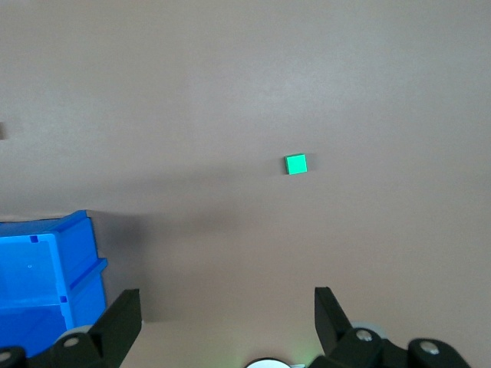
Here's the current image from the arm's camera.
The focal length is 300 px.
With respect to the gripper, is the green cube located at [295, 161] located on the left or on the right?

Right, that's it.

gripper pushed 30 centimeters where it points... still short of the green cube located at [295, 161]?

Yes.

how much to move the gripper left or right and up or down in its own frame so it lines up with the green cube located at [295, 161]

Shift 11.0 centimeters right and 5.7 centimeters up.

